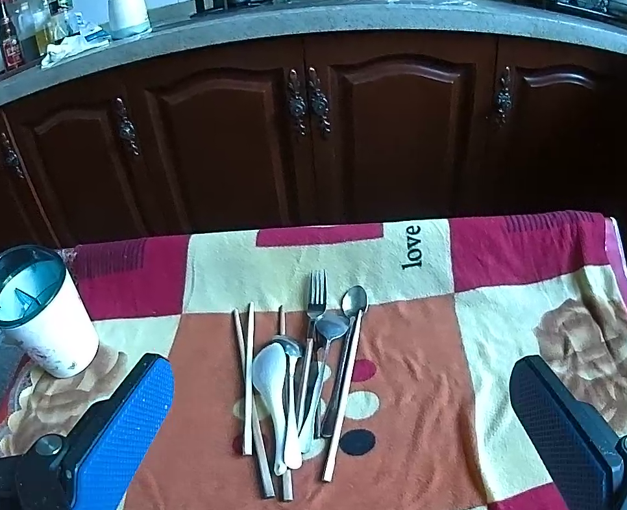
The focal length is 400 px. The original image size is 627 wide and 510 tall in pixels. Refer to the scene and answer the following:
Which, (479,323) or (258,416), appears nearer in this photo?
(258,416)

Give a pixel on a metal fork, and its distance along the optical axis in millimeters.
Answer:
[315, 296], 481 millimeters

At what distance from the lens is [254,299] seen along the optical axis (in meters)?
0.493

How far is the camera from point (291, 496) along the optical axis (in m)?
0.305

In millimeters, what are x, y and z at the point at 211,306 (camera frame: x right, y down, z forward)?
(-128, 66, 492)

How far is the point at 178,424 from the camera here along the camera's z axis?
37.5 centimetres

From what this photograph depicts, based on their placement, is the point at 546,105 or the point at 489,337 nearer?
the point at 489,337

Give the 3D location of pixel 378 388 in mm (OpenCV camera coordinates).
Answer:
(65, 137, 389)

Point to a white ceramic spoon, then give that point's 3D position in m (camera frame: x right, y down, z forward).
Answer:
(265, 369), at (-0.049, 0.116, 0.394)

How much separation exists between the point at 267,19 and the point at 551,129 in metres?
0.677

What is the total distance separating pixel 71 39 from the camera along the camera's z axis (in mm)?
829

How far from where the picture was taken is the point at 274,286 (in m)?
0.496

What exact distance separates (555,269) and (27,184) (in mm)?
1238

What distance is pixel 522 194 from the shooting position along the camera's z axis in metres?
0.905

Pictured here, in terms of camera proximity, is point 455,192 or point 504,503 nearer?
point 504,503

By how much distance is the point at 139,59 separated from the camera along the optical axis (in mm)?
704

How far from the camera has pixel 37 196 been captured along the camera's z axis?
941mm

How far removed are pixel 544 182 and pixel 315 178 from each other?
0.576 m

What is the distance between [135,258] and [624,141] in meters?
1.096
